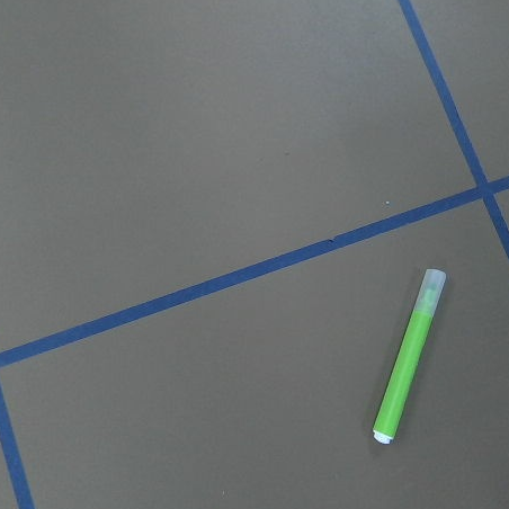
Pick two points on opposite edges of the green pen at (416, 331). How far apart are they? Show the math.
Real size ≈ 13.6 cm
Edges: (380, 442), (437, 269)
Size in the image = sqrt((437 - 380)^2 + (442 - 269)^2) = 182 px
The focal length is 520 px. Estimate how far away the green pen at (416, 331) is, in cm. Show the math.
Distance = focal length * real size / size in the image = 520 * 13.6 / 182 = 38.9 cm
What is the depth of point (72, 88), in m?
0.414
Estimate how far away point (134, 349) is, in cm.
38.6
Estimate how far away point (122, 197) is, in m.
0.403
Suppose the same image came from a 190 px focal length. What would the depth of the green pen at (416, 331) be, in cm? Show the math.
Distance = focal length * real size / size in the image = 190 * 13.6 / 182 = 14.2 cm
